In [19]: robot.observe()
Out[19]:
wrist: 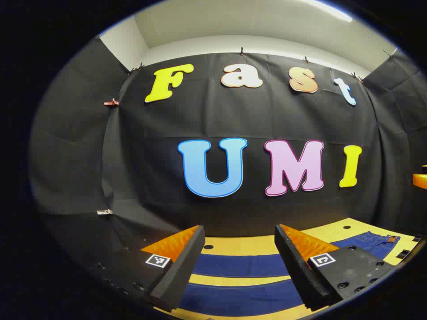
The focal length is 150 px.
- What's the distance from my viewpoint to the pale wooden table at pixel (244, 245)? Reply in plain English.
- Along the camera's viewing axis, the pale wooden table at pixel (244, 245) is 25.5in out.
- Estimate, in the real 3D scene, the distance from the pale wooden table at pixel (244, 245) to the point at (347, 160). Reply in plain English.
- A straight line from the pale wooden table at pixel (244, 245) to the point at (347, 160) would be 33.7in long.
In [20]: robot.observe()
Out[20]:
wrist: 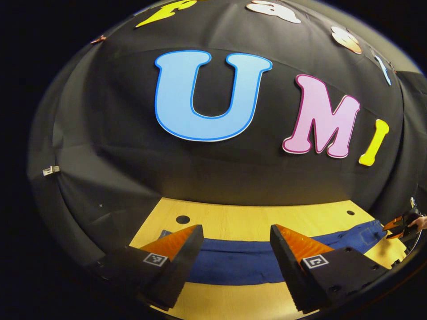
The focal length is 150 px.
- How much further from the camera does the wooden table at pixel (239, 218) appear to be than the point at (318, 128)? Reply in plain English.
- The depth gap between the point at (318, 128) and the farther wooden table at pixel (239, 218) is 6.3in.
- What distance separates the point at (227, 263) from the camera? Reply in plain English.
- From where the picture was taken, the point at (227, 263) is about 11.8in away.
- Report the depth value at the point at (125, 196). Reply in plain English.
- The estimated depth of the point at (125, 196) from the camera is 21.0in.
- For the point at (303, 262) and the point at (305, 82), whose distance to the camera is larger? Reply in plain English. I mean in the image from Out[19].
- Between the point at (305, 82) and the point at (303, 262), the one that lies farther from the camera is the point at (305, 82).
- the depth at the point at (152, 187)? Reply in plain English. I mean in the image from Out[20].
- The estimated depth of the point at (152, 187) from the camera is 22.6in.
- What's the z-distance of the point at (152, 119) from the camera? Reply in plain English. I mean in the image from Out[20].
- Judging by eye, the point at (152, 119) is 15.8in from the camera.
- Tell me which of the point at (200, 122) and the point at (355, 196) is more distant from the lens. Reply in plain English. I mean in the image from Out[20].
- Between the point at (355, 196) and the point at (200, 122), the one that lies farther from the camera is the point at (355, 196).
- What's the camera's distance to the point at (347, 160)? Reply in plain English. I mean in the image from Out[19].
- The distance from the camera to the point at (347, 160) is 22.7in.
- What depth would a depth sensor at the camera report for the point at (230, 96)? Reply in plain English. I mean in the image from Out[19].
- The point at (230, 96) sits 27.9in from the camera.
